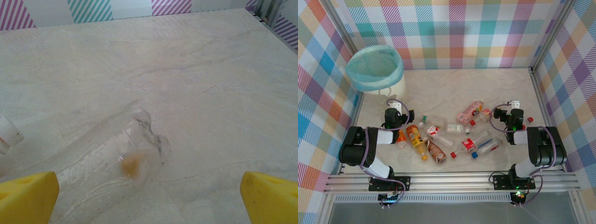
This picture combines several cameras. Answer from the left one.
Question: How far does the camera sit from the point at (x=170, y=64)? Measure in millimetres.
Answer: 268 millimetres

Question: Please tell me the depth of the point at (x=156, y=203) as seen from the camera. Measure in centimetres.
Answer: 14.7 centimetres

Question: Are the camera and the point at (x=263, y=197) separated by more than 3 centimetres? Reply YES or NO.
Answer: YES

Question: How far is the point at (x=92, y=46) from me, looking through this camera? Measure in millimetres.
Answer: 316 millimetres

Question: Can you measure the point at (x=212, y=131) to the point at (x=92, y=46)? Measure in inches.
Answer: 9.7 inches

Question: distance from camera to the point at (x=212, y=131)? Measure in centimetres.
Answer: 18.8 centimetres

